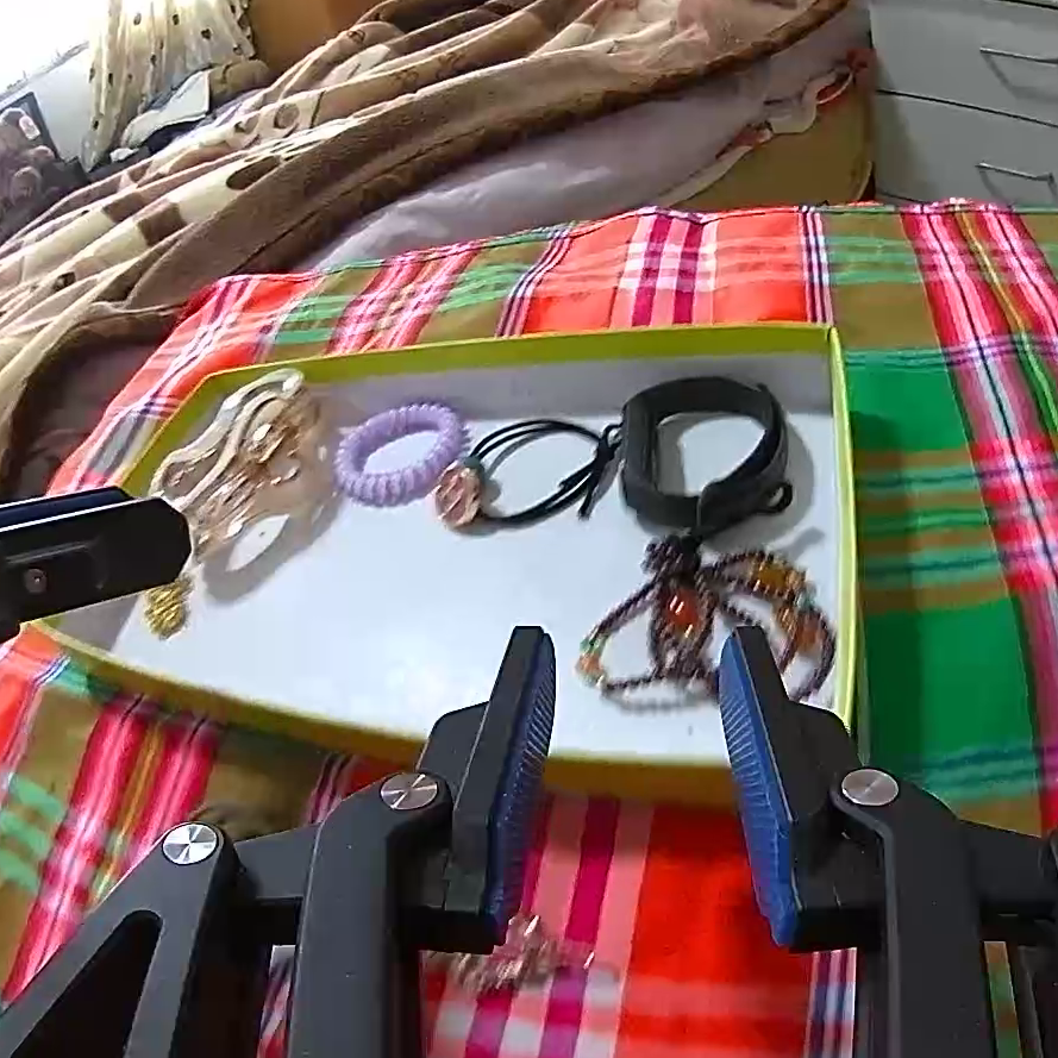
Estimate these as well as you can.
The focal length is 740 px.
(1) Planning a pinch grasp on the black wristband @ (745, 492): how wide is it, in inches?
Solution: roughly 2.0in
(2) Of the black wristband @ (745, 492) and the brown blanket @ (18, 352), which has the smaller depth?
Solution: I'd say the black wristband.
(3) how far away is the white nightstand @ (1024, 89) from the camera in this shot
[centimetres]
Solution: 64.1cm or so.
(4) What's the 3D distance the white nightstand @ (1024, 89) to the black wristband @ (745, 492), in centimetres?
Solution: About 72.2cm.
